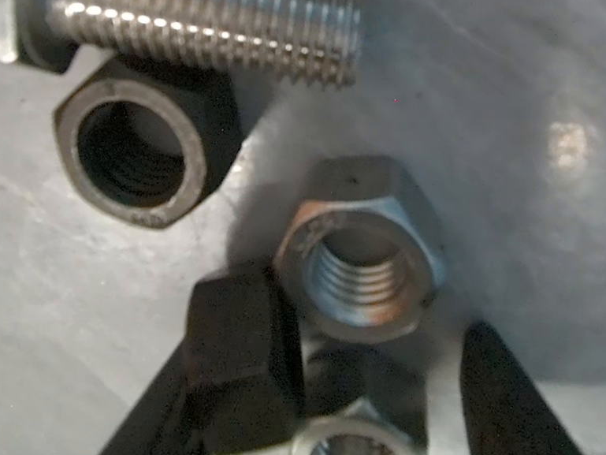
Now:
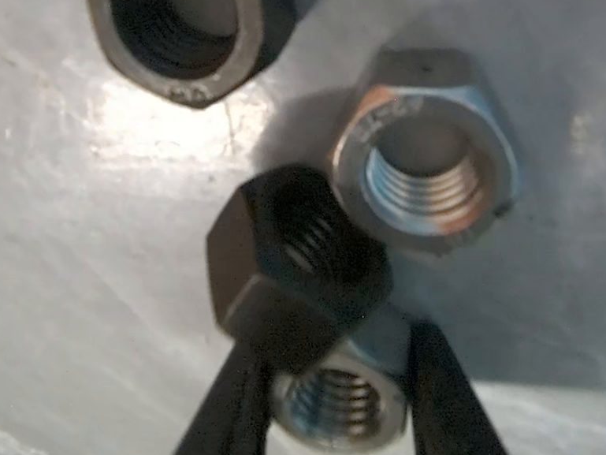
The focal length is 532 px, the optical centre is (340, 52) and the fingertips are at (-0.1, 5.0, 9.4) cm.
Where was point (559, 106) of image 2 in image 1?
[477, 198]
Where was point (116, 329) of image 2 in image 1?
[107, 416]
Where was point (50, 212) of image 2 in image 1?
[42, 314]
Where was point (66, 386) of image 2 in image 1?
out of view
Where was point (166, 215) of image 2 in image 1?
[145, 312]
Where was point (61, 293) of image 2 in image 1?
[56, 387]
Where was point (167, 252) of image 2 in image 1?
[149, 344]
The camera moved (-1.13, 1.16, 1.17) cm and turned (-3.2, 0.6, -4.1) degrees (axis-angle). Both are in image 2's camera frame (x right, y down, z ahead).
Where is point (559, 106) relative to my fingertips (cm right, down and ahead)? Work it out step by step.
In image 1: (477, 198)
Lens distortion: small
With the camera's turn undone = (477, 198) rotated by (3.2, -0.6, 4.1) degrees = (460, 175)
Disparity in x = 460 − 559 = -99 px
Pixels from centre = 460 − 340 = 120 px
Depth = (focal length × move right − pixels from centre × move ahead) ÷ disparity = (532 × (-1.13) − 120 × 1.17) ÷ (-99) = (-601.16 − 140.4) ÷ (-99) = -741.56 ÷ (-99) = 7.5 cm
Right of the camera = (x − centre x) × depth ÷ focal length = (559 − 340) × 7.5 ÷ 532 = 3.1 cm
Down from the camera = (y − centre y) × depth ÷ focal length = (106 − 52) × 7.5 ÷ 532 = 0.8 cm
Offset = (right, down, depth) − fingertips = (3.1, 0.8, 7.5) − (-0.1, 5.0, 9.4) = (3.2, -4.2, -1.9) cm
Would closing now pinch that exact spot? no
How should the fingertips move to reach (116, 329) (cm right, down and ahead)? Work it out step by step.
In image 1: (107, 416)
Lens distortion: small, but non-square pixels can throw off triangulation
Depth ≈ 10.5 cm
Right of the camera ≈ -4.4 cm
Down from the camera ≈ 5.1 cm
Offset = (right, down, depth) − fingertips = (-4.4, 5.1, 10.5) − (-0.1, 5.0, 9.4) = (-4.3, 0.1, 1.1) cm
Would closing now pinch that exact spot? maybe
